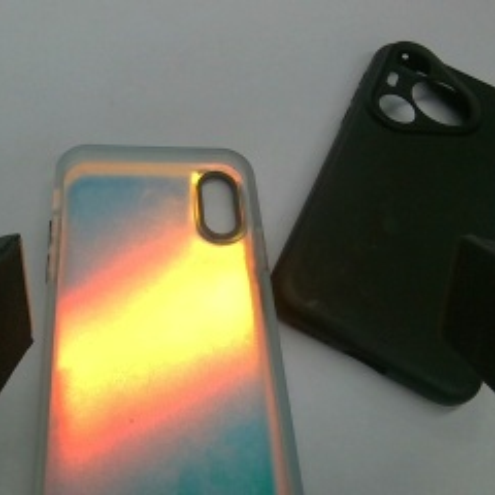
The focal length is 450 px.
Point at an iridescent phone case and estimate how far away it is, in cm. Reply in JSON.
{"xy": [163, 331], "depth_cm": 14.8}
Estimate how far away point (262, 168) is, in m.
0.187
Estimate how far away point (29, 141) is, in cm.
17.6
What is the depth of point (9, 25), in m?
0.203
